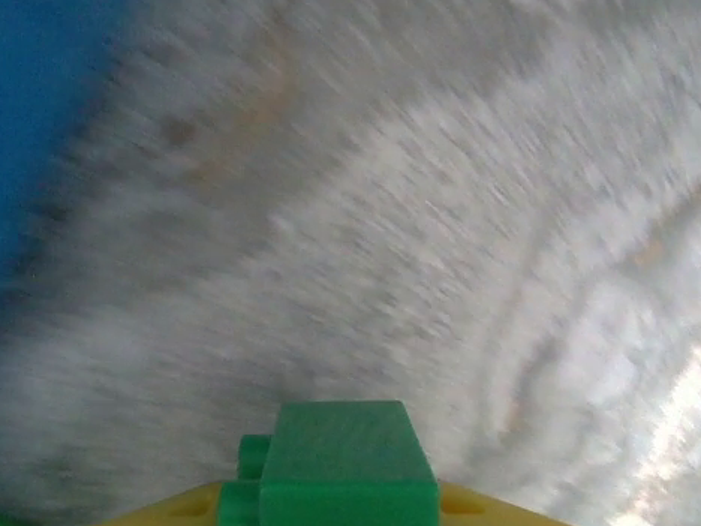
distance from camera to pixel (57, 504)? 11.2 centimeters.
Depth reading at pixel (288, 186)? 11.1 centimeters.
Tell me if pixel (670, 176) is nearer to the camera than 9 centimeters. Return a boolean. False
